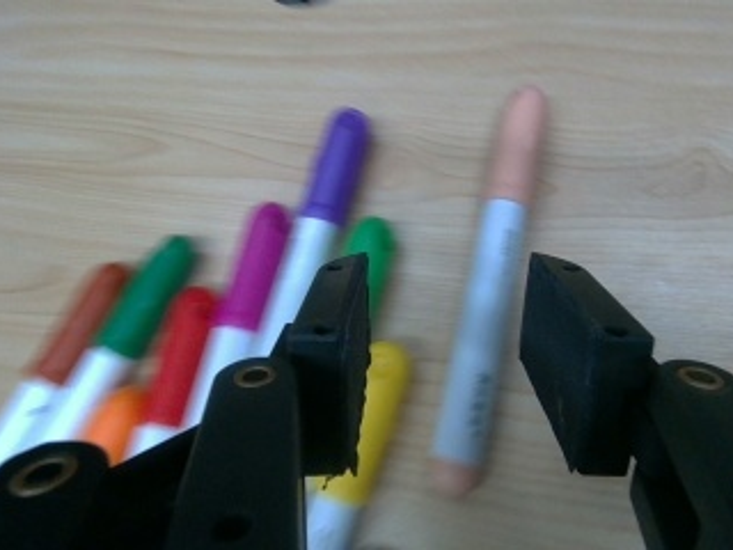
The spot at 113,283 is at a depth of 185 mm.
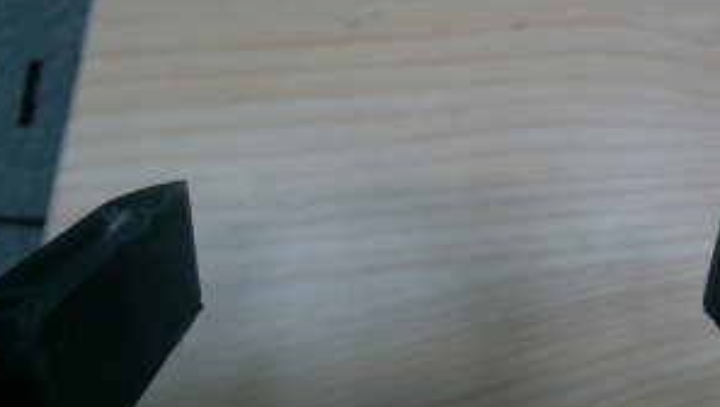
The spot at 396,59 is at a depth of 164 mm.
